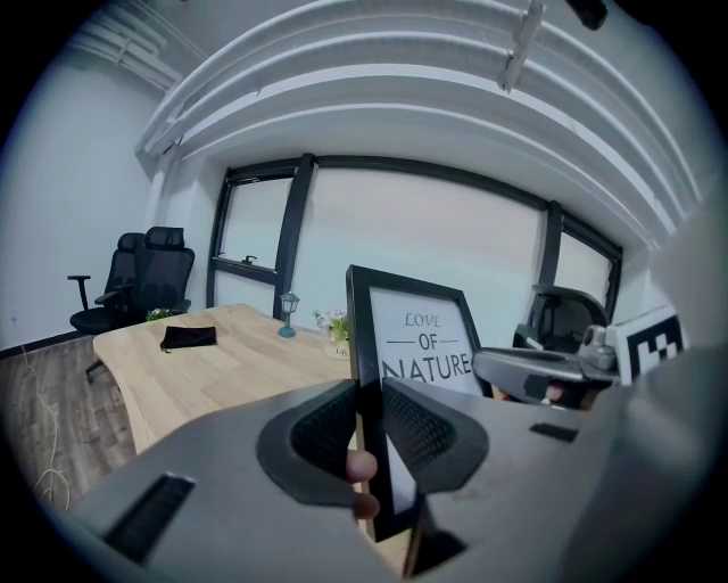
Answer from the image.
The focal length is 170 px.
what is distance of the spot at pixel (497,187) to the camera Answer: Around 77.8 centimeters
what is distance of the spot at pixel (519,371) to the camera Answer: Around 10.4 centimeters
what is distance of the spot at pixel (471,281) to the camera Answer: Around 92.5 centimeters
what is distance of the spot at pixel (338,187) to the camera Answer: Around 102.6 centimeters
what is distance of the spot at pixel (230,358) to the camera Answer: Around 42.9 centimeters
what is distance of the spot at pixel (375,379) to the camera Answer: Around 11.0 centimeters
